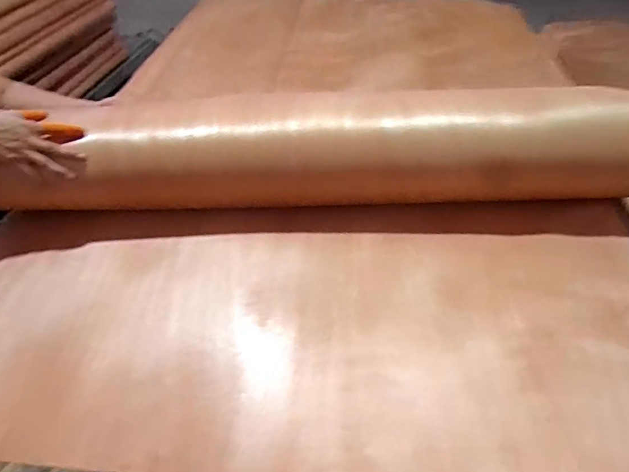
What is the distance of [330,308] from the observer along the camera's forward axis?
2.368 feet

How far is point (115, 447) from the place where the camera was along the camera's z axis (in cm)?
57.5

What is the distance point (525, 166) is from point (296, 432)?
2.129 feet

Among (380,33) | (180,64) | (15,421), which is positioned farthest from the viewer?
(380,33)

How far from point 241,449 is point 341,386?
0.161 meters

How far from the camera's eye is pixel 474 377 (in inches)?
25.08

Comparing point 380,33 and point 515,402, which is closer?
point 515,402

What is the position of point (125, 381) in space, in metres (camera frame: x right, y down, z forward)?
(-0.278, 0.215, 0.632)

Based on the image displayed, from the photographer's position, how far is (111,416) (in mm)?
602

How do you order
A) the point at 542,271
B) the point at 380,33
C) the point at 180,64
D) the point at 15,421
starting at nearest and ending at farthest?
1. the point at 15,421
2. the point at 542,271
3. the point at 180,64
4. the point at 380,33

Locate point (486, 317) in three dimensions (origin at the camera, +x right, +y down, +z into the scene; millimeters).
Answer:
(283, 134, 709)

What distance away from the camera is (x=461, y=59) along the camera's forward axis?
4.504 ft

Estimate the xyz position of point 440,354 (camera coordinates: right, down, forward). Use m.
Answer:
(0.196, 0.184, 0.666)

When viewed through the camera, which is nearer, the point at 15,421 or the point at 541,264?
the point at 15,421

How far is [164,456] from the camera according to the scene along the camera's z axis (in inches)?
22.16

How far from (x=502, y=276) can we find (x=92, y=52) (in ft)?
7.810

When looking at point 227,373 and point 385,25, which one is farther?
point 385,25

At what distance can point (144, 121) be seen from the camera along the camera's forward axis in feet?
2.642

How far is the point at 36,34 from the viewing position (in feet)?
6.591

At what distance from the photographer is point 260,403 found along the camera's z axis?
0.606 m

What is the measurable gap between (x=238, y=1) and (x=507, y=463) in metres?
1.843

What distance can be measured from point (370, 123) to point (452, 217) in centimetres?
35.9

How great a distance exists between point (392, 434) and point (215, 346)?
0.954 ft
